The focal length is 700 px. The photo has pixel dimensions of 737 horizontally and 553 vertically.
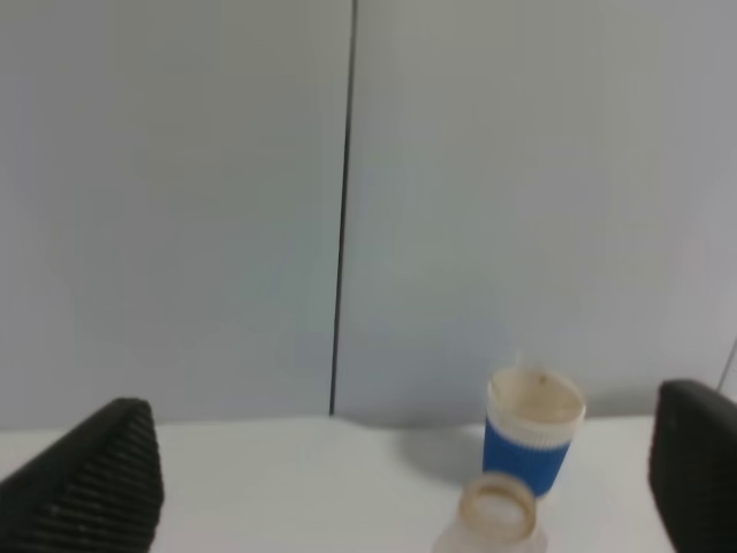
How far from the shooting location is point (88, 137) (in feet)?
1.527

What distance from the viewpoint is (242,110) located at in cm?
47.2

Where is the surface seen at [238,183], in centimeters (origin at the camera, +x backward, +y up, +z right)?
(-49.9, 6.3, -9.1)

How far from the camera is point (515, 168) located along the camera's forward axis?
53.1 cm

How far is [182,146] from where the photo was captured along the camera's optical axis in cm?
47.9

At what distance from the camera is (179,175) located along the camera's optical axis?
0.489 metres

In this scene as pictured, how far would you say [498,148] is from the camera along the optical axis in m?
0.519

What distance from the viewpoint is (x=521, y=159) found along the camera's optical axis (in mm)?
528

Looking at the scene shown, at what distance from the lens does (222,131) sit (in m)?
0.478

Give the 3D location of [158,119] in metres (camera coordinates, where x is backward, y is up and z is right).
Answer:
(-0.467, 0.102, -0.138)

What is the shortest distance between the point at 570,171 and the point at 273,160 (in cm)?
22.7

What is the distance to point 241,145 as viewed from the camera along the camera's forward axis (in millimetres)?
485

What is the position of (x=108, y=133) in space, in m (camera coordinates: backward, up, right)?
(-0.466, 0.092, -0.171)
